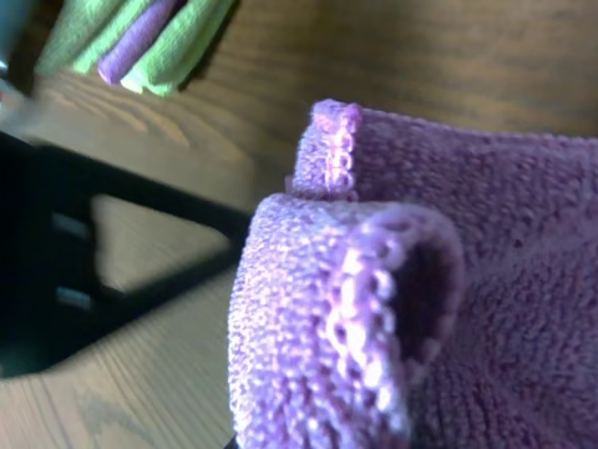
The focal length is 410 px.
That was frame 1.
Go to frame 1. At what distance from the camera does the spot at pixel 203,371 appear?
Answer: approx. 23.5 cm
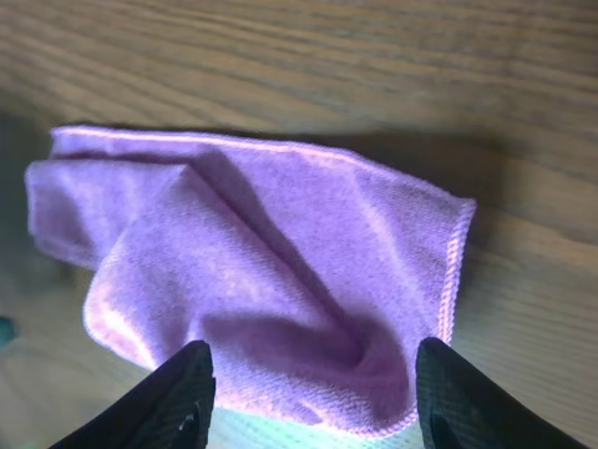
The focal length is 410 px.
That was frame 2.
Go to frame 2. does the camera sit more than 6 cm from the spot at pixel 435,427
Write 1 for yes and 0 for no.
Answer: 1
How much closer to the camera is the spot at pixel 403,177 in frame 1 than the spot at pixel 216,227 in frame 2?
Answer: 14.6 cm
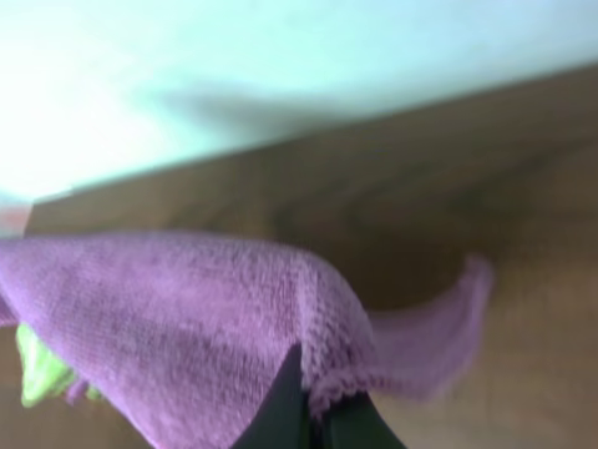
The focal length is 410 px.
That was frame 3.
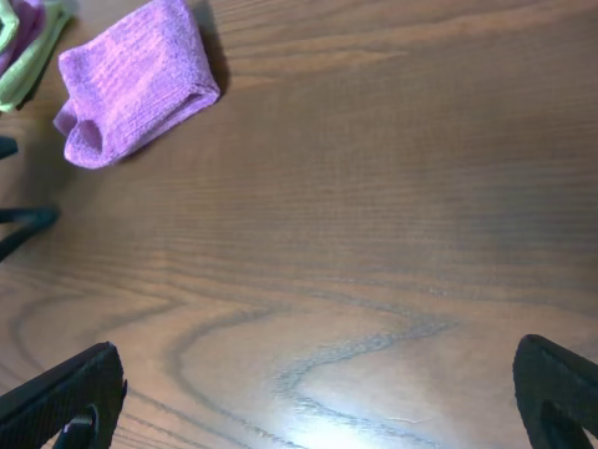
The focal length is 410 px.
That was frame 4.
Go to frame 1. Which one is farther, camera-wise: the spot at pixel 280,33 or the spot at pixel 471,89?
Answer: the spot at pixel 280,33
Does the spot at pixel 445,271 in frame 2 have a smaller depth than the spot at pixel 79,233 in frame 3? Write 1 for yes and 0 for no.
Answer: 1
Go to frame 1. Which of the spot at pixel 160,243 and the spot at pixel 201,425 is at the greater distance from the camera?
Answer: the spot at pixel 160,243
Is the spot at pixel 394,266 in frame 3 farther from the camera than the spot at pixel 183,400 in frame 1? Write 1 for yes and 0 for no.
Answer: 1
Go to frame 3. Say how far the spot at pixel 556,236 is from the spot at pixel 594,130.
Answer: approx. 8.6 cm
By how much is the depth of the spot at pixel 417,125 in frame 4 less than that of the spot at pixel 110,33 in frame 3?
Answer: 16.2 cm
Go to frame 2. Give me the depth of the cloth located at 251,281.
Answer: approx. 22.3 cm
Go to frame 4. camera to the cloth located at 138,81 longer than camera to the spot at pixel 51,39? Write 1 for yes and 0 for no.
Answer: 0
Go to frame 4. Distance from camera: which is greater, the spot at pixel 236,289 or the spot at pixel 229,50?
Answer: the spot at pixel 229,50
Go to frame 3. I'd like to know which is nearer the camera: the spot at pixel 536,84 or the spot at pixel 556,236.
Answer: the spot at pixel 556,236
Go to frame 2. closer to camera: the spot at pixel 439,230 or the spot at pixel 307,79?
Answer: the spot at pixel 439,230
